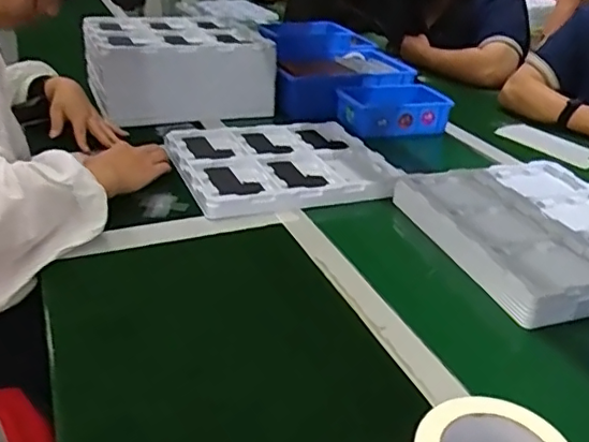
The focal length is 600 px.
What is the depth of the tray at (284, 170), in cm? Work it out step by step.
Edge pixels: (185, 184), (402, 171)
Real size ≈ 34.2 cm
Size in the image = √((402 − 185)² + (184 − 171)²) = 217 px
Depth = focal length × real size ÷ size in the image = 600 × 34.2 ÷ 217 = 94.6 cm
